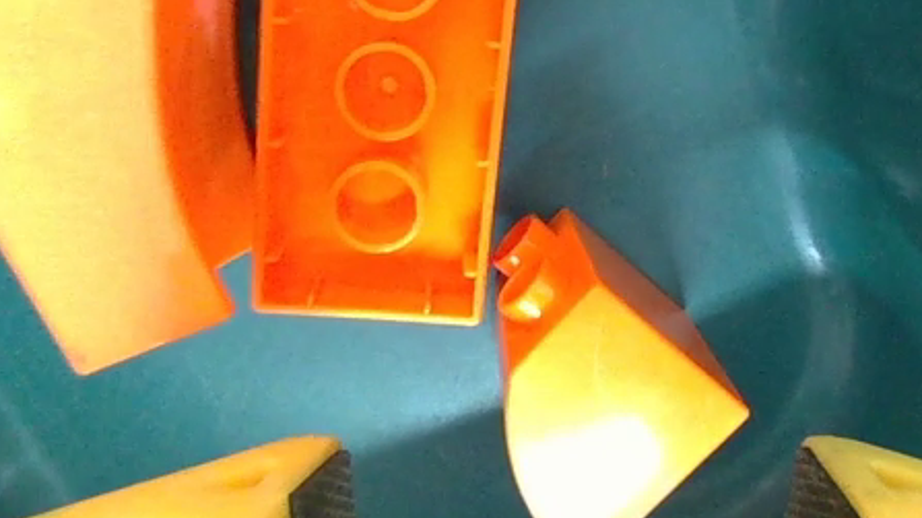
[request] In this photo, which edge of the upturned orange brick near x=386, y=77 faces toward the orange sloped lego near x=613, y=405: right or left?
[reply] right
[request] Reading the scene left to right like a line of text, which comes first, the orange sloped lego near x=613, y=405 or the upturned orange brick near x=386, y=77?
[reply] the upturned orange brick
